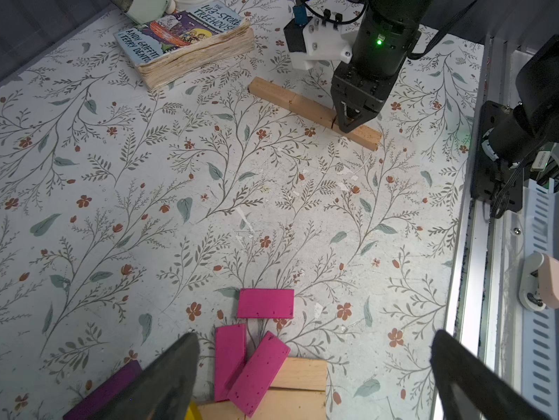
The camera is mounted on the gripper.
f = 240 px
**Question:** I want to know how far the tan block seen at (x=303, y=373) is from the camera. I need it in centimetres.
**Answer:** 23.2 cm.

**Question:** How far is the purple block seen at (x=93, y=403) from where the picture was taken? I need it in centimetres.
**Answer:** 21.2 cm.

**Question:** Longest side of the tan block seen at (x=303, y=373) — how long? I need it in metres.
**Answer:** 0.048 m.

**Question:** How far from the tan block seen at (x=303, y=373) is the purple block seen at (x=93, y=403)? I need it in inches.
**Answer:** 7.5 in.

